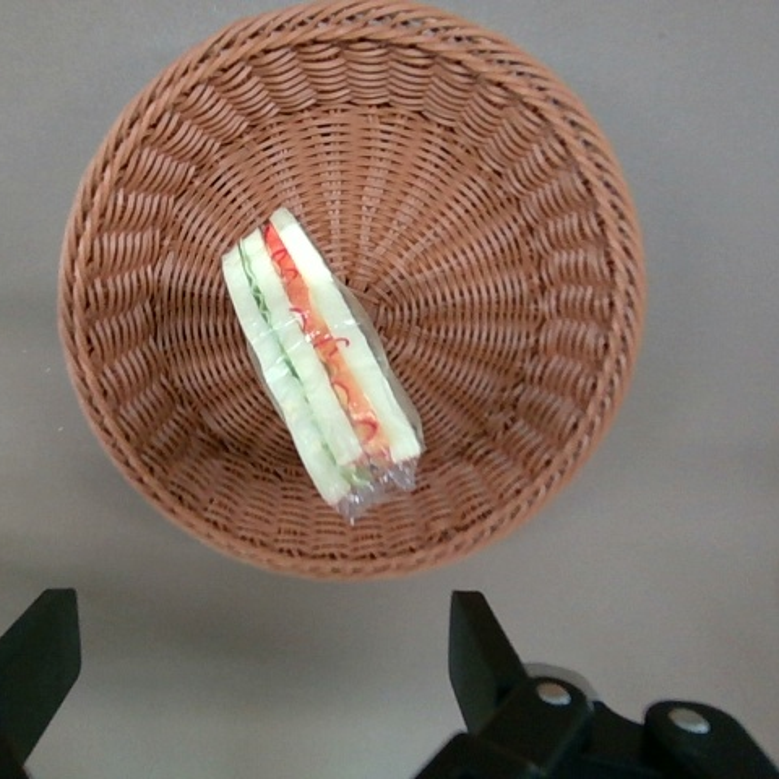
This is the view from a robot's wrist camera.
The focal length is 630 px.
To touch the sandwich, the robot must shift its gripper 1 inch to the right, 2 inches up and 5 inches forward.
To bring the fingertips to the round reddish-brown basket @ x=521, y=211, the gripper must move 5 inches to the right, 5 inches up and 8 inches forward.
